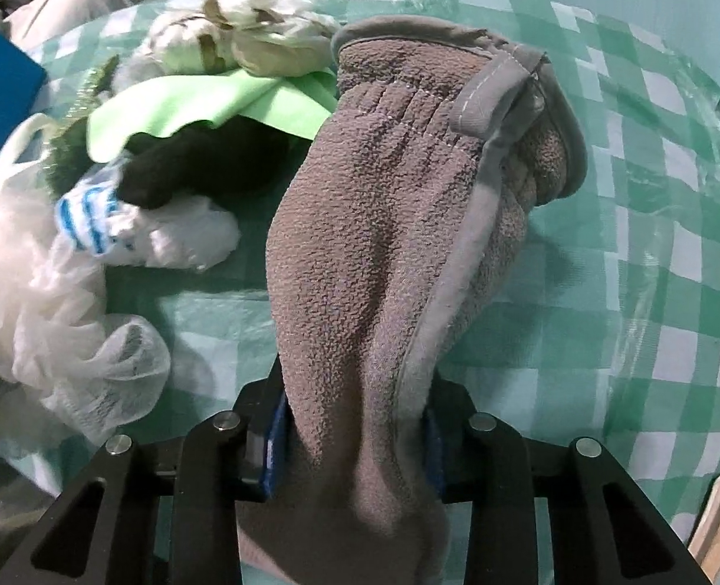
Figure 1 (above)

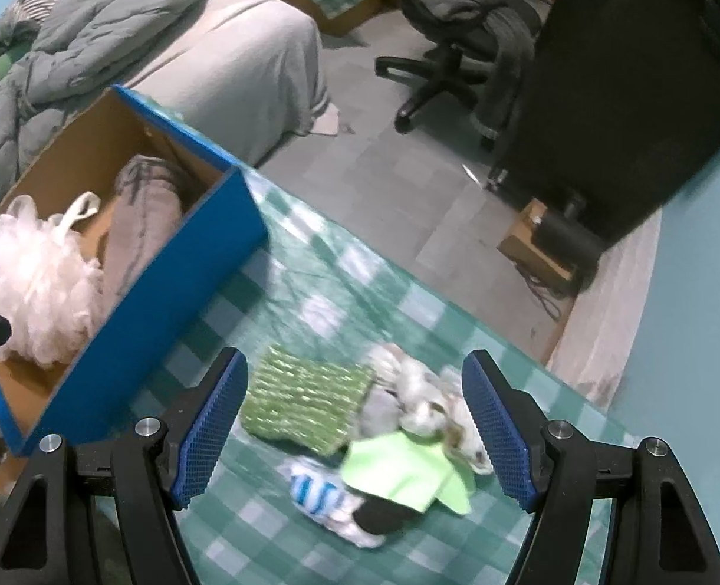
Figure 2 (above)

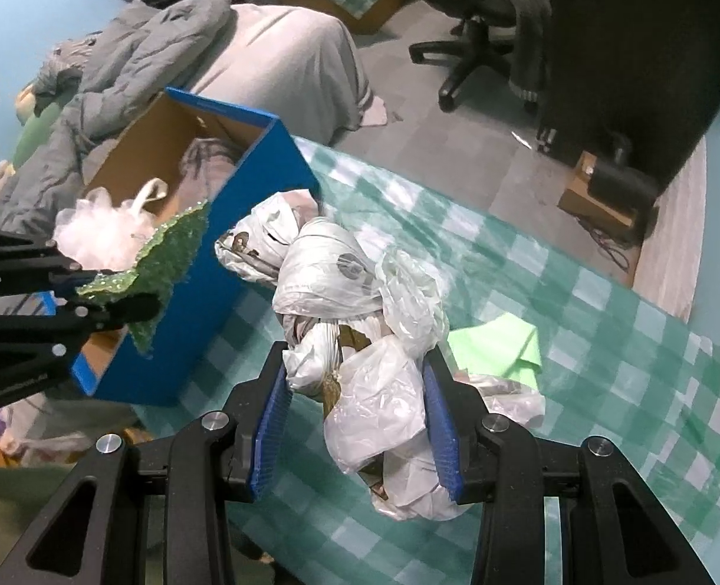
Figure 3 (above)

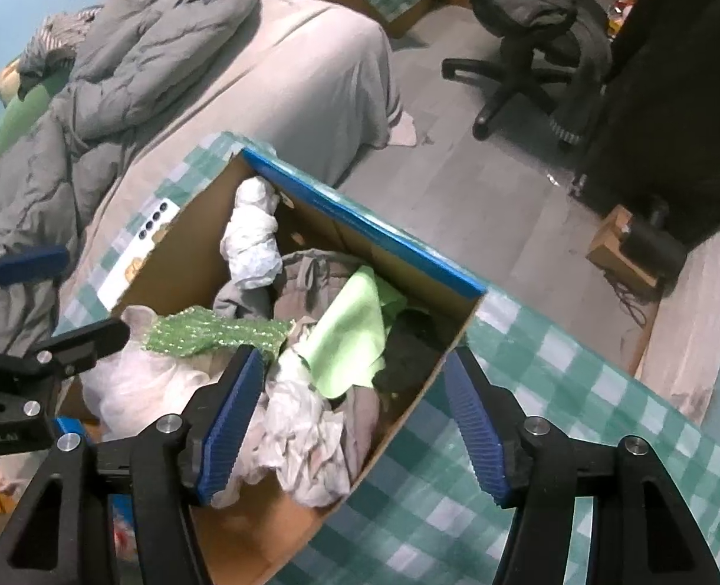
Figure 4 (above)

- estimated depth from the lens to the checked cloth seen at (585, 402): 0.281 m
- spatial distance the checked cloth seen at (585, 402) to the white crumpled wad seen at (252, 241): 0.332 m
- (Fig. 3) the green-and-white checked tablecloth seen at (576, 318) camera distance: 0.280 m
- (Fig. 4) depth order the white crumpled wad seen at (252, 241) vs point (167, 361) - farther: The white crumpled wad seen at (252, 241)
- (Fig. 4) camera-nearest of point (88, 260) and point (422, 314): Point (422, 314)
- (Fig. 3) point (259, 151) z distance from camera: 0.289 m
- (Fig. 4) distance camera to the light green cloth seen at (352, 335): 0.273 m
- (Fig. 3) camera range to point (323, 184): 0.385 m
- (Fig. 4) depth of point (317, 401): 0.237 m
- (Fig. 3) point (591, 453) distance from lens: 0.065 m
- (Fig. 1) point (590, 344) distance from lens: 0.161 m
